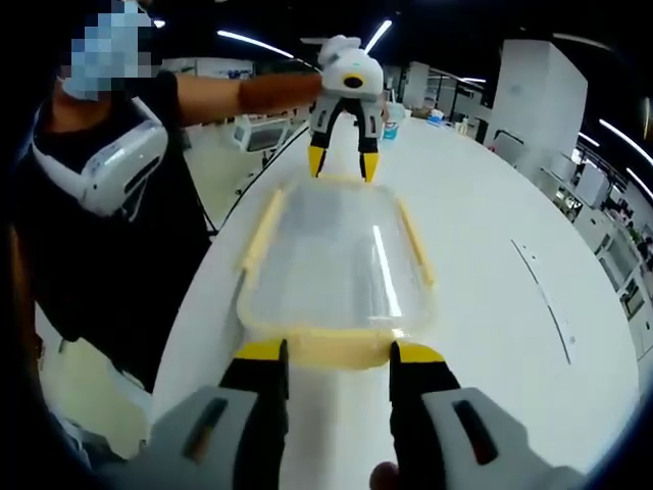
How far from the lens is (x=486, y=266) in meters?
0.296

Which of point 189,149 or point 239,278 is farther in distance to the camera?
point 189,149

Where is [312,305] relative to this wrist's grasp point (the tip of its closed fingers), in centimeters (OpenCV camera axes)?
(-3.7, 0.3, 8.5)

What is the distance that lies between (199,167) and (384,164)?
9.249 feet

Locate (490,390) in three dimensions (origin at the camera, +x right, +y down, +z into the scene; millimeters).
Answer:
(171, 160, 155)

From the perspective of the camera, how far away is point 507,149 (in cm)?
117.2

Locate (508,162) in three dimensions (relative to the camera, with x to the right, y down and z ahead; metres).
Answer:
(1.287, -0.645, 1.145)

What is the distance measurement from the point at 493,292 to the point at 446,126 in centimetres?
190.7

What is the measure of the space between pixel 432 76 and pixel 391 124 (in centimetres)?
623.1

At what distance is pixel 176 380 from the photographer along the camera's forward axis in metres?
0.146

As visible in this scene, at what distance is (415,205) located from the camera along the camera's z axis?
0.413 meters

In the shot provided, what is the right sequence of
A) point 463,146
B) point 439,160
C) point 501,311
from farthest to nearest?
point 463,146
point 439,160
point 501,311

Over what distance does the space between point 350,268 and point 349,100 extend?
23.5 cm

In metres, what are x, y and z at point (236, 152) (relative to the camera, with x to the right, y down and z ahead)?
(-1.491, -1.400, 2.671)

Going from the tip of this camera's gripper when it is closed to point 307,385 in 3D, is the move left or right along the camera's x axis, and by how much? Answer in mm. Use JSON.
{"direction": "left", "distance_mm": 40}

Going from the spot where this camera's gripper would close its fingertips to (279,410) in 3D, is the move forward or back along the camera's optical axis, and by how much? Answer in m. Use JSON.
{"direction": "back", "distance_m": 0.075}

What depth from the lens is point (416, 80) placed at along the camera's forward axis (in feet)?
14.765

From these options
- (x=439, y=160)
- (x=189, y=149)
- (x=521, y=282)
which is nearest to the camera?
(x=521, y=282)

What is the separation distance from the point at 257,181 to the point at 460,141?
1255mm

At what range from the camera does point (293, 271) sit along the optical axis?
9.46 inches

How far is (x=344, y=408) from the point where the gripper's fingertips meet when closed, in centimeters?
9.5

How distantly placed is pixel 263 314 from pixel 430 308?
0.625 ft

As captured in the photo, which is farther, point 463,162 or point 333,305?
point 463,162

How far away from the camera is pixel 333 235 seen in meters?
0.289

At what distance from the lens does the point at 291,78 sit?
0.994 feet

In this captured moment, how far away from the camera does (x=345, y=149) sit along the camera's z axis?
64.3 centimetres

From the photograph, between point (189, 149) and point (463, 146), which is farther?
point (189, 149)
